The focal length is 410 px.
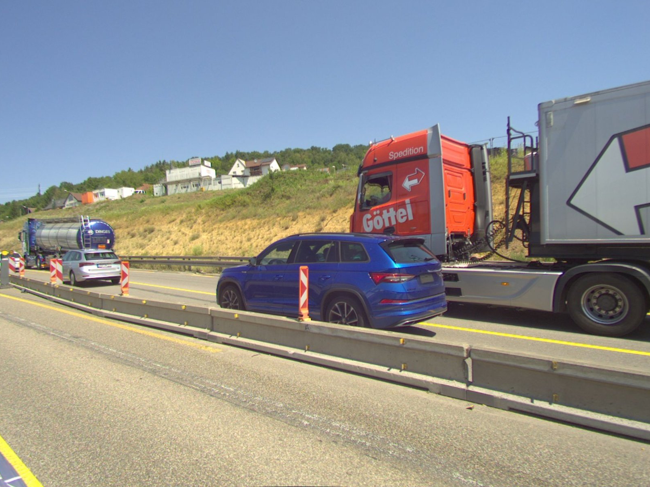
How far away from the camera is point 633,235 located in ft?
20.3

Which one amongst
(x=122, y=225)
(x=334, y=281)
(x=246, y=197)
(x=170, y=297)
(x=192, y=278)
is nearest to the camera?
(x=334, y=281)

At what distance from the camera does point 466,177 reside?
784cm

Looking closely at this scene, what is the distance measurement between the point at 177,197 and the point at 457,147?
74.9m

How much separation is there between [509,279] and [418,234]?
239 cm

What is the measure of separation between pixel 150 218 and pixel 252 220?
70.7 ft

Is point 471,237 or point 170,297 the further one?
point 170,297

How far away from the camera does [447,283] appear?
5431mm

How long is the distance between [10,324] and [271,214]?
76.6 feet

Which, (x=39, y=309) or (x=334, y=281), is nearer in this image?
(x=334, y=281)

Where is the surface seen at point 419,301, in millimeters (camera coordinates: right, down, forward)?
(1199, 714, 5228)

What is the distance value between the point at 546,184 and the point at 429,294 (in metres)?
4.74

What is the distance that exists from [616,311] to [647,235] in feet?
4.84

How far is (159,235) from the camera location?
40.0 meters

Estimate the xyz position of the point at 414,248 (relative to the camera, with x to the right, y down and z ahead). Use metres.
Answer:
(1.20, 0.07, 5.52)

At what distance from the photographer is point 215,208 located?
129 feet

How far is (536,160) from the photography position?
7.15 m

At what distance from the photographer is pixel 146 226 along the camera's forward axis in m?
45.2

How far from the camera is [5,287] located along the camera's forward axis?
15493mm

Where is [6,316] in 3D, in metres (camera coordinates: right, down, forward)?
(-7.33, 1.63, 8.93)

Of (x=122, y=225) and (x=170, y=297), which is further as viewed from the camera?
(x=122, y=225)

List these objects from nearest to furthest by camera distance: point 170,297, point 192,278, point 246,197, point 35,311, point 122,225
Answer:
point 35,311
point 170,297
point 192,278
point 246,197
point 122,225

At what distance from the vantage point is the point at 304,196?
30.8 meters
